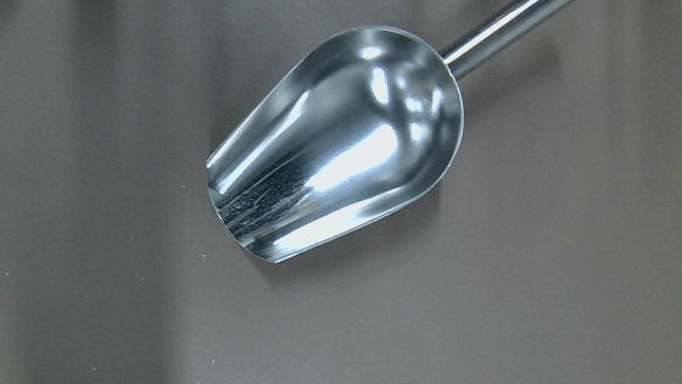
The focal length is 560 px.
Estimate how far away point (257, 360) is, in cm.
33.7
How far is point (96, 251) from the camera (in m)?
0.332
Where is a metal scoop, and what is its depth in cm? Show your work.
Pixel: (356, 134)
Edges: (358, 28), (457, 148)
Size in the image = √((457 - 358)² + (148 - 28)²) = 156 px
Real size ≈ 8.2 cm
Distance = focal length · real size / size in the image = 560 · 8.2 / 156 = 29.4 cm
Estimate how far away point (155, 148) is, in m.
0.332
